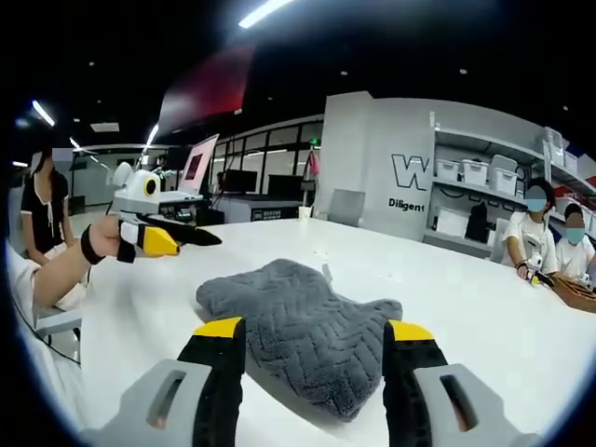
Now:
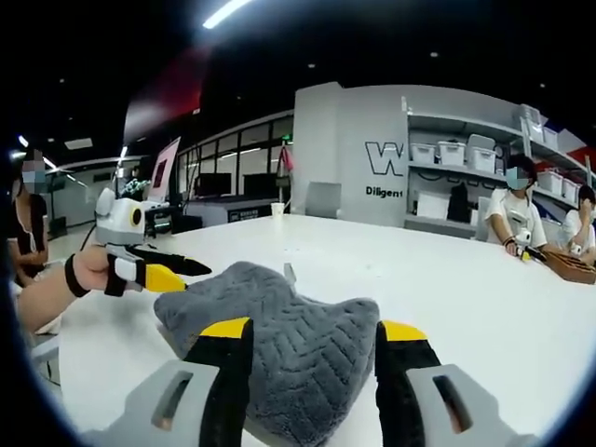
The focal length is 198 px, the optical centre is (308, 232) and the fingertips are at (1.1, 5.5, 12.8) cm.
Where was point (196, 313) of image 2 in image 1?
[243, 300]
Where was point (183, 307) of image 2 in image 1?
[230, 294]
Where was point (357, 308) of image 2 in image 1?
[385, 307]
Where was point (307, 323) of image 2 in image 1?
[344, 316]
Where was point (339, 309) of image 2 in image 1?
[369, 307]
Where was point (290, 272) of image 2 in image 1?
[327, 272]
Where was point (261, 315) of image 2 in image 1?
[305, 305]
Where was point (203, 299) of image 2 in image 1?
[248, 289]
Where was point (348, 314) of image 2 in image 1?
[378, 311]
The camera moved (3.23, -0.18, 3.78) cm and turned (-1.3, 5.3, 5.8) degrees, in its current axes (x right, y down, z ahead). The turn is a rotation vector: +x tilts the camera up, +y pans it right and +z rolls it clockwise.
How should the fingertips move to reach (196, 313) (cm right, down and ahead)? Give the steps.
Match in image 1: (243, 300)
Lens distortion: too large to triangulate
Estimated depth ≈ 16.8 cm
Right of the camera ≈ -11.5 cm
Down from the camera ≈ 8.4 cm
Offset = (right, down, depth) − fingertips = (-11.5, 8.4, 16.8) − (1.1, 5.5, 12.8) = (-12.6, 2.9, 4.0) cm
Would closing now pinch that exact spot? no
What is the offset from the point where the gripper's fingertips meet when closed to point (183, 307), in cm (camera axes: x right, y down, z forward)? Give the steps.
Match in image 1: (230, 294)
Lens distortion: too large to triangulate
Estimated depth ≈ 17.7 cm
Right of the camera ≈ -13.9 cm
Down from the camera ≈ 8.4 cm
Offset = (right, down, depth) − fingertips = (-13.9, 8.4, 17.7) − (1.1, 5.5, 12.8) = (-15.0, 2.9, 4.9) cm
Would closing now pinch that exact spot? no
